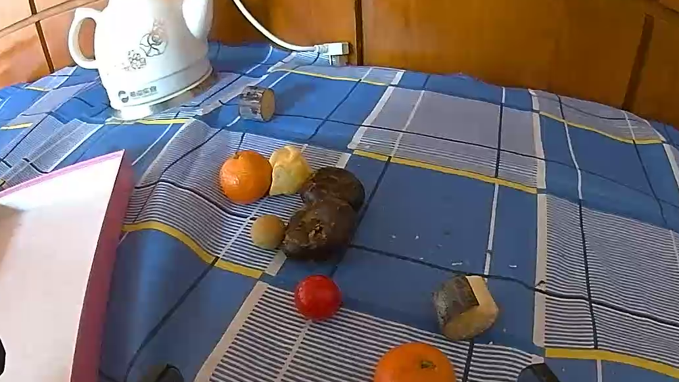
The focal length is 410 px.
If you swept your eyes up from the bottom edge of the picture, which of the small dark block at x=256, y=102 or the small red fruit at x=317, y=296 would you come to first?
The small red fruit
When handing tools across in bottom-to-top image order, which of the small red fruit at x=317, y=296 or the small dark block at x=256, y=102 passes over last?
The small dark block
